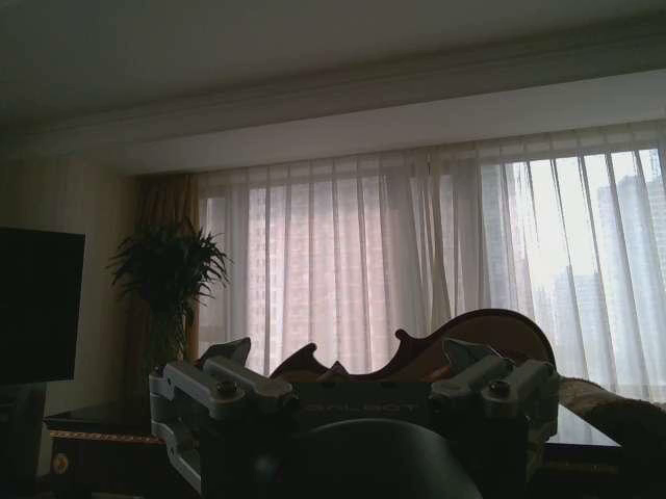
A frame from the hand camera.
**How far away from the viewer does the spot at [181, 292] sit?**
Roughly 261.9 centimetres from the viewpoint.

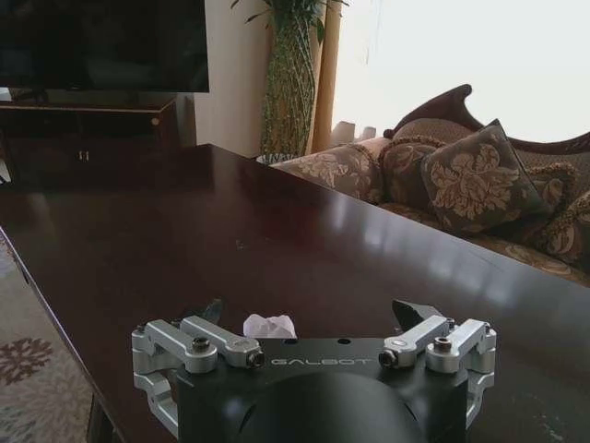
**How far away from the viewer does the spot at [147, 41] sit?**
Roughly 209.0 centimetres from the viewpoint.

